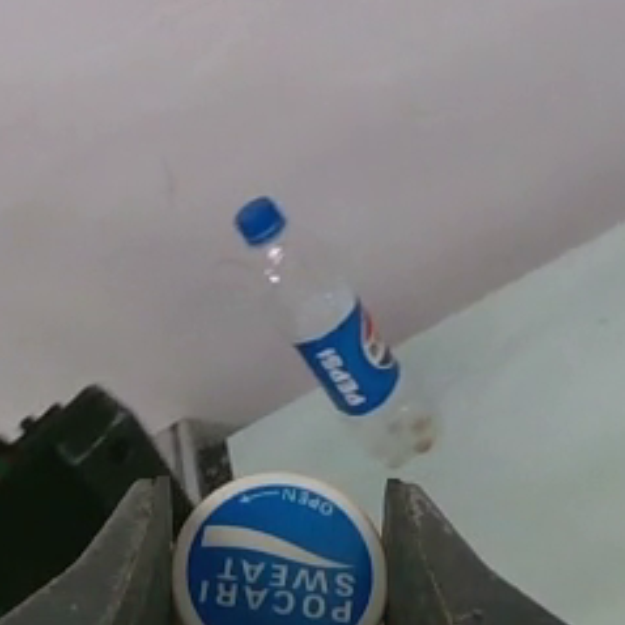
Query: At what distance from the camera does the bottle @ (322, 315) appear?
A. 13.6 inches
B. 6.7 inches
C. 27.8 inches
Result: C. 27.8 inches
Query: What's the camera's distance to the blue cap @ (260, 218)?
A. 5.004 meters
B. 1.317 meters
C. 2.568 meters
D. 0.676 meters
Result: D. 0.676 meters
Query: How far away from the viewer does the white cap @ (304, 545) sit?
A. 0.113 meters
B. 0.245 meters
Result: A. 0.113 meters
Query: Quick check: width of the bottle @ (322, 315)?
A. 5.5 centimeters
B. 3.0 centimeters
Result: A. 5.5 centimeters
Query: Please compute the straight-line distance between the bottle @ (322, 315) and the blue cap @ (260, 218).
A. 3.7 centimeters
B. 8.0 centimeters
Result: B. 8.0 centimeters
